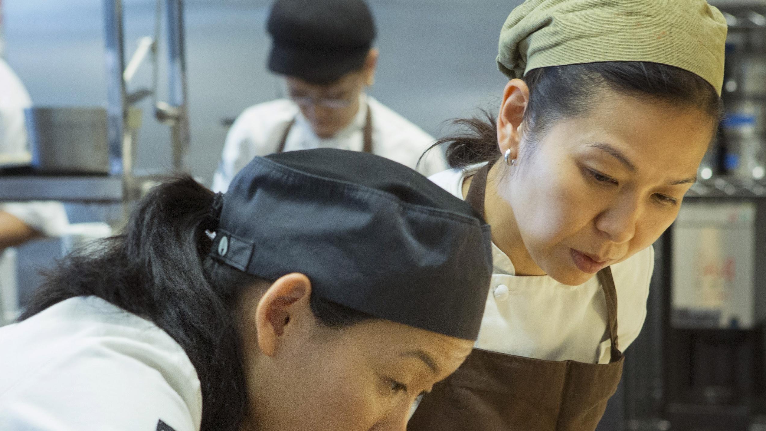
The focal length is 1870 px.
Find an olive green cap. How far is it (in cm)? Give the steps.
Pixel: (614, 22)
Edges: (503, 24), (723, 24)
Size in pixels = 723 - 503 = 220 px
Real size ≈ 20.5 cm
Depth = focal length × real size / size in pixels = 1870 × 20.5 / 220 = 174.2 cm
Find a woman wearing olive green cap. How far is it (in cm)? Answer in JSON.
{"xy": [542, 317], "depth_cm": 193.0}
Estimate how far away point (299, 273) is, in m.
1.484
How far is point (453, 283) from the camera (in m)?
1.493
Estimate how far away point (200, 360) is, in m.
1.499
